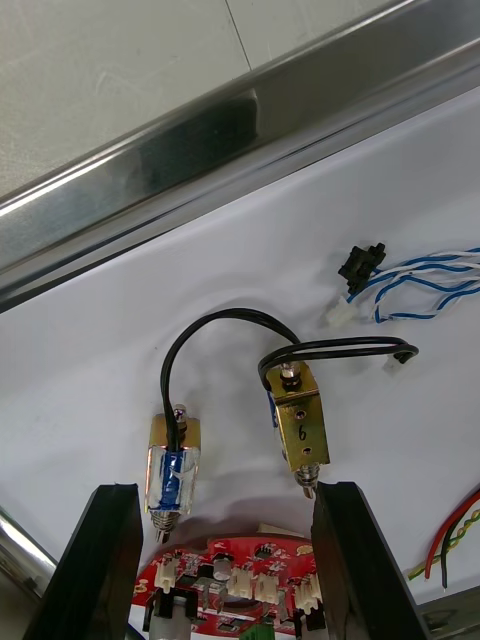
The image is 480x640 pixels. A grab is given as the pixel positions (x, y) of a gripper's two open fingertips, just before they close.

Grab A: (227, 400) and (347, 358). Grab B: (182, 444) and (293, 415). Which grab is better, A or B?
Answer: A

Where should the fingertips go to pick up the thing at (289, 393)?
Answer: [[240, 425], [352, 387]]

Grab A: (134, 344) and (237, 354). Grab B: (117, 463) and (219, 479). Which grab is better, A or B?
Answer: B

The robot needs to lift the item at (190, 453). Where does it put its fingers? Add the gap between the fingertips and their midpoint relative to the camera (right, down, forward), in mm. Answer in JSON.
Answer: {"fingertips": [[115, 422], [235, 431]], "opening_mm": 39, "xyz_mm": [-17, 38, 127]}

